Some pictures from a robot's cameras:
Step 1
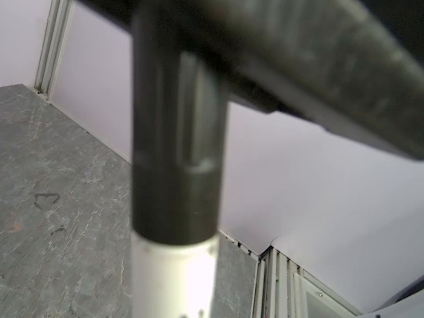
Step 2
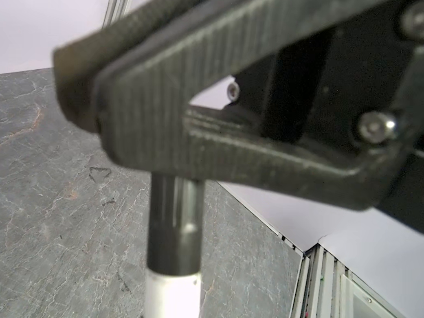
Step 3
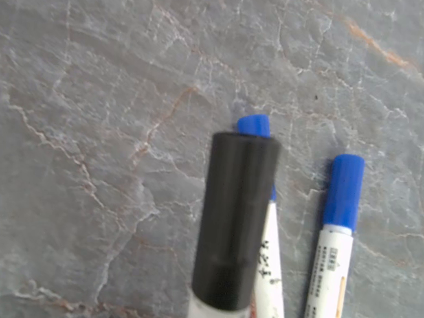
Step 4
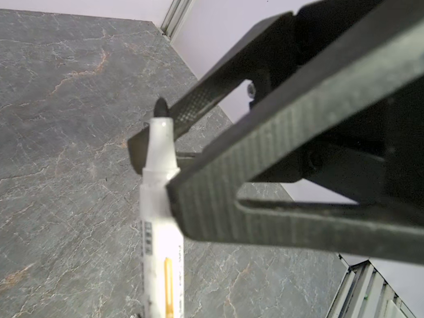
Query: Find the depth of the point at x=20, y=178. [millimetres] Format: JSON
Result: {"estimate_mm": 293}
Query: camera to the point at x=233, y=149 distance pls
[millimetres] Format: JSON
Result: {"estimate_mm": 63}
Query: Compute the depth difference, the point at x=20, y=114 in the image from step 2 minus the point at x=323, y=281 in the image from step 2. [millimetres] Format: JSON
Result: {"estimate_mm": -169}
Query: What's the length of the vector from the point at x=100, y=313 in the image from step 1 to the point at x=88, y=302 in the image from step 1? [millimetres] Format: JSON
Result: {"estimate_mm": 21}
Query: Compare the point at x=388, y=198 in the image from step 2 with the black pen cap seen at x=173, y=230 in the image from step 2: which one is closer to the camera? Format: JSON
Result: {"estimate": "black pen cap seen at x=173, y=230 in the image from step 2"}
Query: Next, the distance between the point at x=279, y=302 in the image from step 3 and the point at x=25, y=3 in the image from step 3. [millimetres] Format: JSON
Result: {"estimate_mm": 146}
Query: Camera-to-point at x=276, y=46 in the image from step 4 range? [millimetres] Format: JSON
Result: {"estimate_mm": 119}
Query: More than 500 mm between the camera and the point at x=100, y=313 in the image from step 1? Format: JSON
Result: {"estimate": false}
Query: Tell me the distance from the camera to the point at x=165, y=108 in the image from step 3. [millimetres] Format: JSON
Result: {"estimate_mm": 115}
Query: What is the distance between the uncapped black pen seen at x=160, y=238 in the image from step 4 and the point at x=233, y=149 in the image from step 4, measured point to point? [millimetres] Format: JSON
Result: {"estimate_mm": 35}
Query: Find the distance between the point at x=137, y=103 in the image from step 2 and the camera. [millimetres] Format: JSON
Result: {"estimate_mm": 44}
